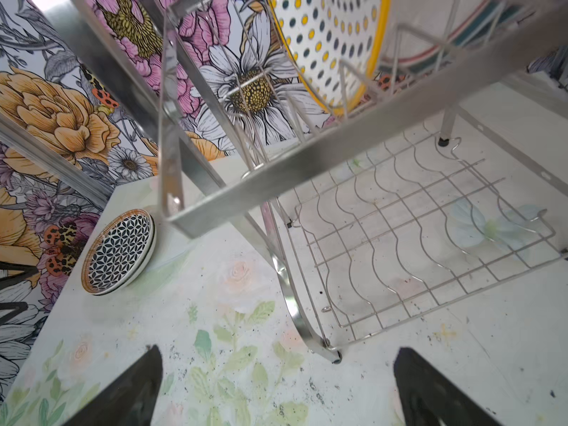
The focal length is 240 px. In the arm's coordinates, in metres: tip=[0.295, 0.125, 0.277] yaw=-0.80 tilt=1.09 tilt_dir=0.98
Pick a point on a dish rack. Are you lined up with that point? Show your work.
Dish rack: pixel (379, 243)
Where the gripper would land, going straight down: (352, 383)
Offset right in the picture ≈ 0.072 m
Offset up in the picture ≈ 0.177 m
Picture right, in the arm's axes = (cos(yaw), sin(yaw)) = (cos(-0.80), sin(-0.80)) = (0.697, -0.717)
Picture up, in the arm's axes = (-sin(yaw), cos(yaw)) = (0.717, 0.697)
Move = offset right · picture right + offset up · picture up = 0.072 · (0.697, -0.717) + 0.177 · (0.717, 0.697) = (0.177, 0.072) m
Goal = tip + move = (0.295, 0.125) + (0.177, 0.072) = (0.472, 0.197) m
Distance to move = √(0.177² + 0.072²) = 0.191 m
Lined up (within 0.02 m)? 0.191 ≥ 0.02, so no
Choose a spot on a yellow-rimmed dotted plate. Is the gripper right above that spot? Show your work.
Yellow-rimmed dotted plate: pixel (329, 31)
Where the gripper would land, going straight down: (352, 383)
Offset right in the picture ≈ 0.049 m, ignoring height (the point only appears left of the landing spot because of the viewpoint)
Offset up in the picture ≈ 0.198 m
Picture right, in the arm's axes = (cos(yaw), sin(yaw)) = (cos(-0.80), sin(-0.80)) = (0.697, -0.717)
Picture up, in the arm's axes = (-sin(yaw), cos(yaw)) = (0.717, 0.697)
Move = offset right · picture right + offset up · picture up = 0.049 · (0.697, -0.717) + 0.198 · (0.717, 0.697) = (0.176, 0.103) m
Goal = tip + move = (0.295, 0.125) + (0.176, 0.103) = (0.471, 0.228) m
Distance to move = √(0.176² + 0.103²) = 0.204 m
Lined up (within 0.02 m)? 0.204 ≥ 0.02, so no
